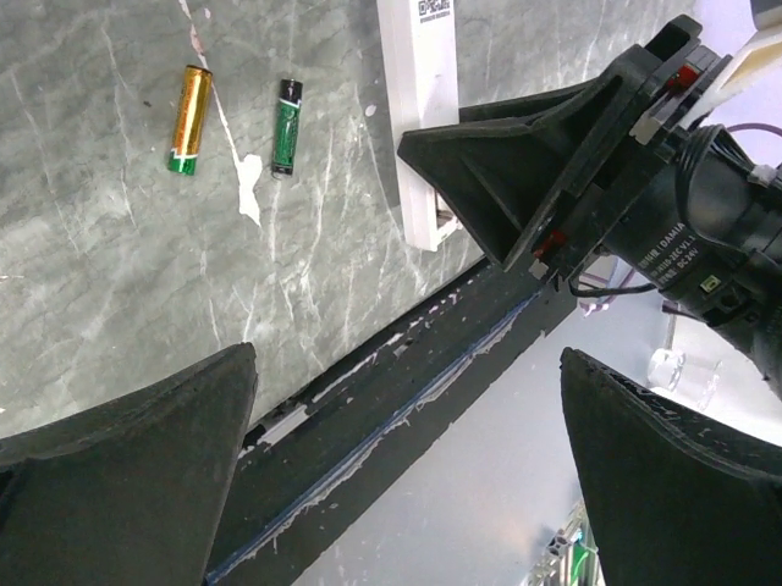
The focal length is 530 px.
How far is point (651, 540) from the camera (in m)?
0.089
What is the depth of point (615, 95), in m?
0.168
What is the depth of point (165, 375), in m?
0.242
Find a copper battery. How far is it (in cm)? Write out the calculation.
Location: (197, 88)
Edges: (181, 172), (200, 68)
Size in pixels = √((200 - 181)² + (172 - 68)²) = 106 px
Actual size ≈ 4.2 cm
Distance from the camera = focal length · actual size / size in pixels = 530 · 4.2 / 106 = 21.0 cm
